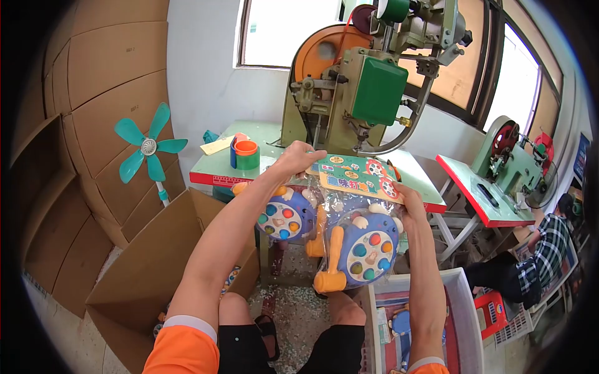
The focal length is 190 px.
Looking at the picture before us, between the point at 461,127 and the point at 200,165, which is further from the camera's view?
the point at 461,127

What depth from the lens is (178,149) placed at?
31.98 inches

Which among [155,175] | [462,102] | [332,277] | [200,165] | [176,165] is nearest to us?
[332,277]

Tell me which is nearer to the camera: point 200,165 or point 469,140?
point 200,165

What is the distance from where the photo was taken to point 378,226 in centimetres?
36.0

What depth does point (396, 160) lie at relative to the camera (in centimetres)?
81.3

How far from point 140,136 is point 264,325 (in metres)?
1.07

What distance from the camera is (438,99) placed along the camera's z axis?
91.6 cm

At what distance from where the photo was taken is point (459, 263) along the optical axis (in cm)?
106.3

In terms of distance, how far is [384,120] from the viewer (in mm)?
346

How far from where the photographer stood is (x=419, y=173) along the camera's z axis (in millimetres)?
772

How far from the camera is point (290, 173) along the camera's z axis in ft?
1.25

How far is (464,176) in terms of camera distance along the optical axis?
74.2cm

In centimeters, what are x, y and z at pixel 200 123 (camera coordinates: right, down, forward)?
(-71.0, -44.7, 112.3)

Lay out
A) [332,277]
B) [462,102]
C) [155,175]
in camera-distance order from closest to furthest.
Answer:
[332,277], [155,175], [462,102]

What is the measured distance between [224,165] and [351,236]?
488 millimetres

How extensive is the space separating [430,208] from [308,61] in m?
0.71

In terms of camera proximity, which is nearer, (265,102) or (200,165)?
(200,165)

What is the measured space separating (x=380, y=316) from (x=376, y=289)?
28.0 centimetres

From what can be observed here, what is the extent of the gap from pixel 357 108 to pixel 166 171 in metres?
1.27

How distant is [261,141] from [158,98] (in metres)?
0.89

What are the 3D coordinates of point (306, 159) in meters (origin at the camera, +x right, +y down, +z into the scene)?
(0.005, -0.062, 0.398)

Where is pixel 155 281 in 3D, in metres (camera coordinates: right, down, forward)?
(-0.641, 0.399, 0.568)
